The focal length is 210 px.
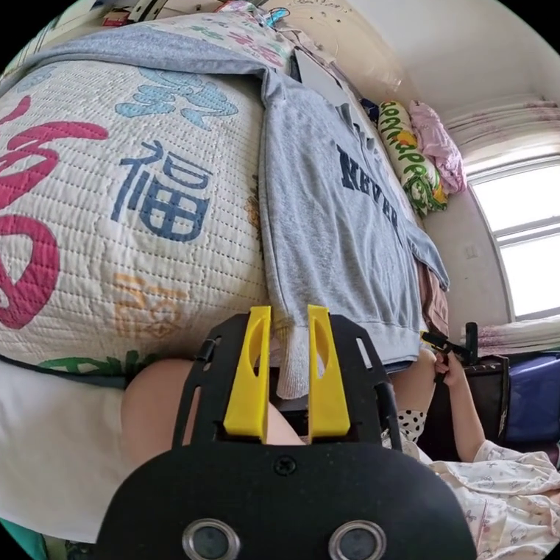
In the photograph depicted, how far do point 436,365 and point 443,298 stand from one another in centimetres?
58.4

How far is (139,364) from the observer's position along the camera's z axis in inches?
8.49

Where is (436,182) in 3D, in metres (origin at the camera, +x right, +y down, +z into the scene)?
(1.356, -0.903, 1.401)

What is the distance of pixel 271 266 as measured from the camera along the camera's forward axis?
21.1 centimetres

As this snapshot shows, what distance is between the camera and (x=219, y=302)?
7.65 inches

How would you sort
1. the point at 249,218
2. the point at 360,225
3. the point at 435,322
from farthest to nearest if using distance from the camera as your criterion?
the point at 435,322 → the point at 360,225 → the point at 249,218

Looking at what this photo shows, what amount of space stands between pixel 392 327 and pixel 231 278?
0.37 meters

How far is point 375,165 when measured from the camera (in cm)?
69.7

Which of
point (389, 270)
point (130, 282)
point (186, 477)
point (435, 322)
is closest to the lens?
point (186, 477)

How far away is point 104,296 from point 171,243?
72 millimetres

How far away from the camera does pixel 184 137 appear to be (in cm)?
19.8

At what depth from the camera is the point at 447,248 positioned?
1.59 meters

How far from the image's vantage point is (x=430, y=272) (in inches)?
34.85

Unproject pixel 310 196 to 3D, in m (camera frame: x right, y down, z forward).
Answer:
(0.048, -0.132, 0.313)

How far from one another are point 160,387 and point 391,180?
4.513 feet

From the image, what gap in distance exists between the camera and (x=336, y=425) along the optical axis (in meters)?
0.06

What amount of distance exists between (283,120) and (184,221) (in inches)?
12.48

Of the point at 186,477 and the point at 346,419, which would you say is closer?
the point at 186,477

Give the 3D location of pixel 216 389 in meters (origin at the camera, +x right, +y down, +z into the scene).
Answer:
(-0.025, 0.041, 0.070)

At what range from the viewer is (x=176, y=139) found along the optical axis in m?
0.19

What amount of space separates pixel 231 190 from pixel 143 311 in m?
0.16

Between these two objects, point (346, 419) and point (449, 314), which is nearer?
point (346, 419)

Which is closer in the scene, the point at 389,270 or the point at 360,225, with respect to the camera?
the point at 360,225
